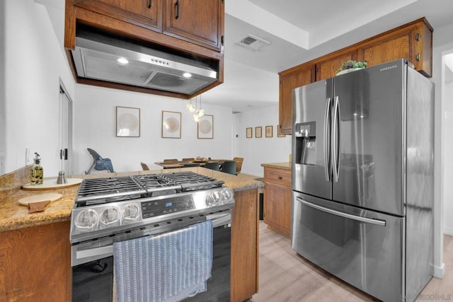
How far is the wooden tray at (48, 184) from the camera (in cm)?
125.6
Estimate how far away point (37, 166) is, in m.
1.249
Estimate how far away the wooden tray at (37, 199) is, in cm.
98.8
